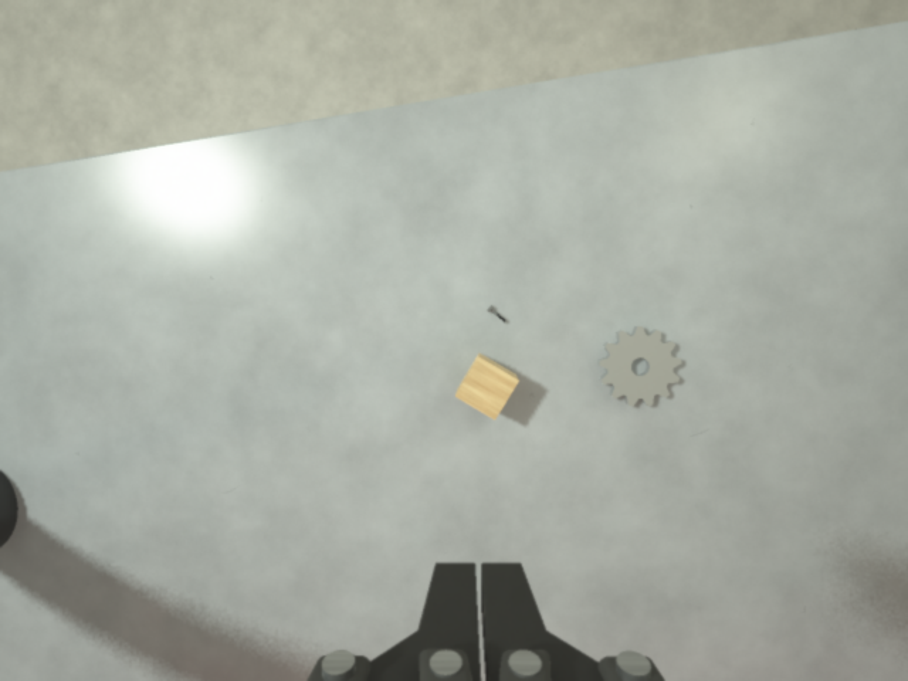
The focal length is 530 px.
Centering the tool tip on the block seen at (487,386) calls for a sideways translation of 1.6 cm right.
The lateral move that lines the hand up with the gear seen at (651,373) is 14.2 cm right.
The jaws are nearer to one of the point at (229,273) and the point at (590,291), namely the point at (590,291).
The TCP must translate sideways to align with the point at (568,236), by 7.9 cm right.
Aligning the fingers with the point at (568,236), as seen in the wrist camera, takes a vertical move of 7.4 cm up.
